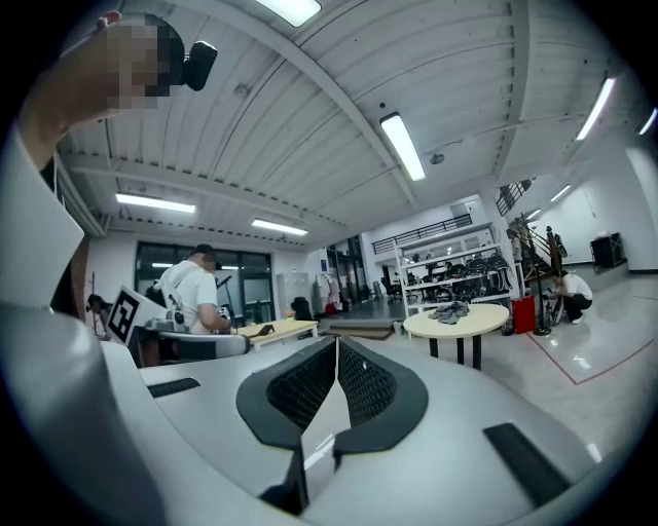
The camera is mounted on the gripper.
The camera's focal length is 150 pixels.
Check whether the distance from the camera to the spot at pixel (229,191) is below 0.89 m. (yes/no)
No

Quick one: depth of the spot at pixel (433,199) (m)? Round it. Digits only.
2.99

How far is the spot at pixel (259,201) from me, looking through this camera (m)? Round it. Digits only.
2.34

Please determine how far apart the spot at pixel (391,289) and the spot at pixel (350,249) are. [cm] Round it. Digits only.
263

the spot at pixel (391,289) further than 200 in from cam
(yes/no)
Yes

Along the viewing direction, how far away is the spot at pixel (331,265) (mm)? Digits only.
6464

